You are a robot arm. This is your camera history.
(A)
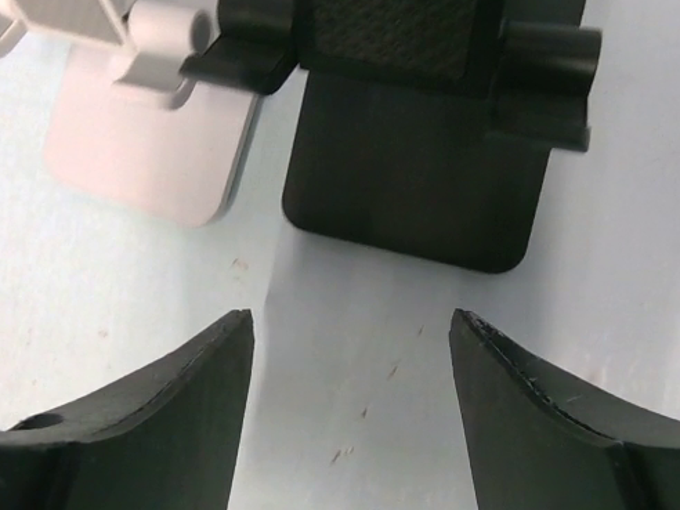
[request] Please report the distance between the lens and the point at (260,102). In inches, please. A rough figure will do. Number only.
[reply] 7
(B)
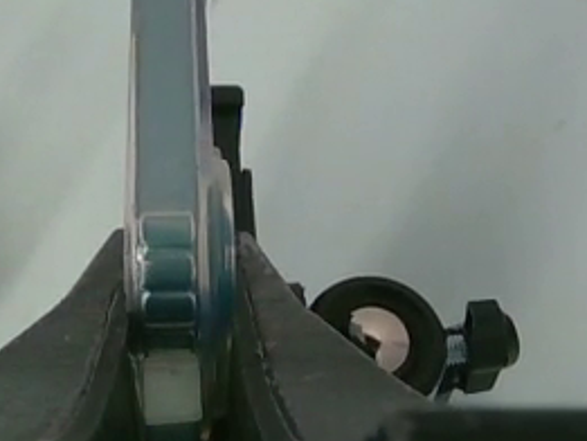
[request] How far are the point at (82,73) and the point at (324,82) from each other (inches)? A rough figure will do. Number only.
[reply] 5
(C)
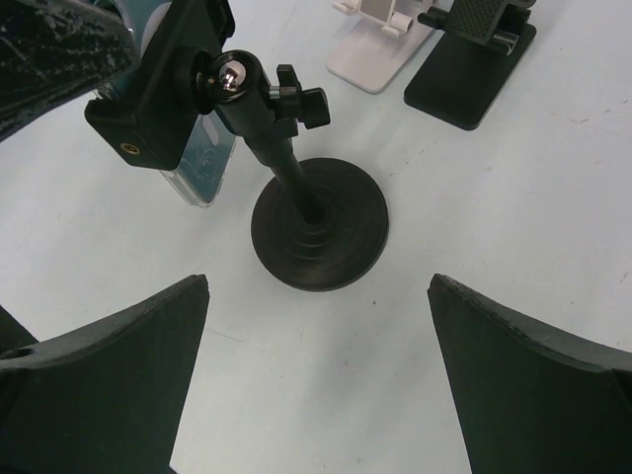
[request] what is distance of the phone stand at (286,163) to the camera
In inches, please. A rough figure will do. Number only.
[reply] 8
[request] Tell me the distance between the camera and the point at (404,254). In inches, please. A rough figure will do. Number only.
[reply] 12
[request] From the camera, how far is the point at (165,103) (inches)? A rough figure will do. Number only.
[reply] 6
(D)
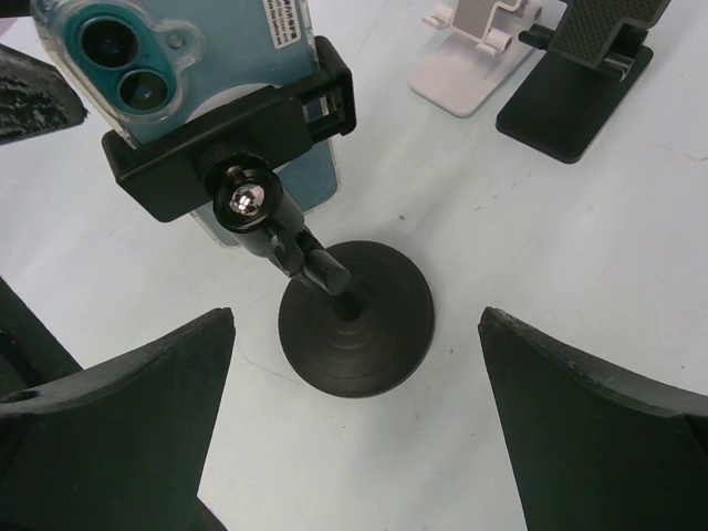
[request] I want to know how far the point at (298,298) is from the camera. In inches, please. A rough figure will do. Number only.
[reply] 13
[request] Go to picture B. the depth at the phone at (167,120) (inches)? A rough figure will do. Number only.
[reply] 5
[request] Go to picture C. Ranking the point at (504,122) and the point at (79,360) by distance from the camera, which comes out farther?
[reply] point at (504,122)
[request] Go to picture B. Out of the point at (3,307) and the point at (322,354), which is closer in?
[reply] point at (322,354)
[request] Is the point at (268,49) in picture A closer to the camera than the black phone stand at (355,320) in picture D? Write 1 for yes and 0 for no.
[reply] 1
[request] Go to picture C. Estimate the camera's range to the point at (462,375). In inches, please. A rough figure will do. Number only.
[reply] 5
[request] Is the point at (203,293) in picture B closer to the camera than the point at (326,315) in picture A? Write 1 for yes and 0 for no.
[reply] 1
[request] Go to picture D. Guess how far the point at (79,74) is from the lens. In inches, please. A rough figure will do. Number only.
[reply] 5
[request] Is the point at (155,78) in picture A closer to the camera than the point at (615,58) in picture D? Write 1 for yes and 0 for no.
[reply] 1
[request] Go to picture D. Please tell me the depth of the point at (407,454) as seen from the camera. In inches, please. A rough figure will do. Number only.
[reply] 11
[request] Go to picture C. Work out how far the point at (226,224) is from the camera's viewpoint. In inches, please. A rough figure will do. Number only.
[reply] 13
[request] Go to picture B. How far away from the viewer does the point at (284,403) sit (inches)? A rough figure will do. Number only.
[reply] 3
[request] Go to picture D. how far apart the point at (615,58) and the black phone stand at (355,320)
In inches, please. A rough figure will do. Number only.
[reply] 9
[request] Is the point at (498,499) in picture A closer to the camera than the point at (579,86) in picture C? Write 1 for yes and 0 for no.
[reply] 1
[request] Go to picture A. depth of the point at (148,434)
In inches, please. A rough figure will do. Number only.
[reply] 3
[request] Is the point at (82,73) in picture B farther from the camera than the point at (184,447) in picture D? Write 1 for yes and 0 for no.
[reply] 1
